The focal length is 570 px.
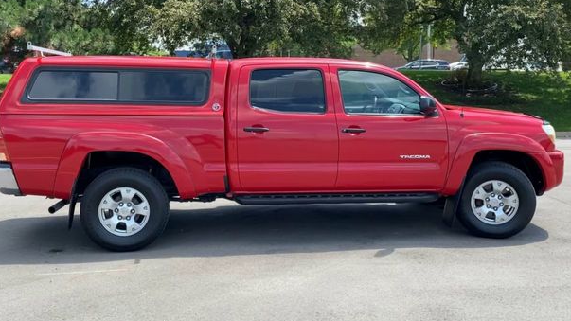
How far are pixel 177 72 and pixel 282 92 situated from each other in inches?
42.9

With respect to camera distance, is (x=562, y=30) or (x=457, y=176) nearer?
(x=457, y=176)

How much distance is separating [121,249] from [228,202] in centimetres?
263

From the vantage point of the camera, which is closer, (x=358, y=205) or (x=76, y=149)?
(x=76, y=149)

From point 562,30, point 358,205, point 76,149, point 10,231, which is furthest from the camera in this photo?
point 562,30

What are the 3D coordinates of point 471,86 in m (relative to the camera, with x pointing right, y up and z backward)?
(8.33, 3.32, -25.71)

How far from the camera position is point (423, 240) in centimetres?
612

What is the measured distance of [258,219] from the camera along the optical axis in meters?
7.12

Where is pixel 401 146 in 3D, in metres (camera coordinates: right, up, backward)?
(1.19, 0.15, -5.92)

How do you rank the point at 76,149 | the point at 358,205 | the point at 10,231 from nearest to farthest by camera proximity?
1. the point at 76,149
2. the point at 10,231
3. the point at 358,205

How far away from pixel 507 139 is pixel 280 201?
8.04 feet

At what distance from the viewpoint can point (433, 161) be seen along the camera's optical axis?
598cm

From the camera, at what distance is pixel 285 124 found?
19.0 ft

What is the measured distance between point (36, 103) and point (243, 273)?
8.53 feet

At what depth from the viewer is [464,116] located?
6.03m

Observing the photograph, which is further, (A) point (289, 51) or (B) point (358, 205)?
(A) point (289, 51)

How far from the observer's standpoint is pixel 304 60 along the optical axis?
19.9ft

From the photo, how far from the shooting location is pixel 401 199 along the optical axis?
19.8ft

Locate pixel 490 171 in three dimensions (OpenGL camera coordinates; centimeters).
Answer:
(217, -12, -608)

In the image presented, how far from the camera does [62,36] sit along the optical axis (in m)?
16.9

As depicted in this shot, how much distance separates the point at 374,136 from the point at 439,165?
2.51 ft

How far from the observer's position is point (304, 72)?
6015 millimetres

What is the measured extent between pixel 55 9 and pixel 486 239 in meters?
14.9
